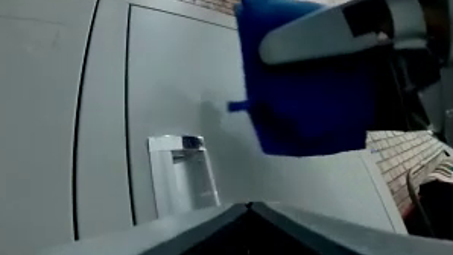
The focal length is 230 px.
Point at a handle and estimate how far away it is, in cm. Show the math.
Location: (181, 170)
Edge pixels: (151, 178), (208, 166)
Size in pixels = sqrt((208 - 151)**2 + (178 - 166)**2) = 58 px
True size ~ 3.9 cm
Depth = focal length * true size / size in pixels = 230 * 3.9 / 58 = 15.5 cm
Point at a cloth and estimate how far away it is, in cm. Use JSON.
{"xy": [310, 91], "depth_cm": 14.2}
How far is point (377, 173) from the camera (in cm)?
26.9
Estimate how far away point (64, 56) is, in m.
0.142
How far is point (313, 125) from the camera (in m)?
0.138
